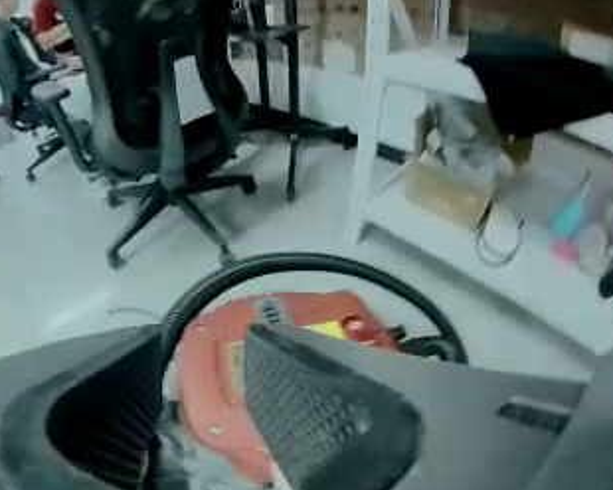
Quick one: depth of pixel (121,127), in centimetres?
Depth: 57.9 centimetres.

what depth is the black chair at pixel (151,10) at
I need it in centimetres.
I'd say 45.4 centimetres.

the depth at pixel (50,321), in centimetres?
I'd estimate 72.8 centimetres.

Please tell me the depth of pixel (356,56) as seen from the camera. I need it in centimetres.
Looks like 132.4 centimetres.

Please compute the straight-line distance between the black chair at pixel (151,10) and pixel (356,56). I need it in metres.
My estimate is 1.126 metres.

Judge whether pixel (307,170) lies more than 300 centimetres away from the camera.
no

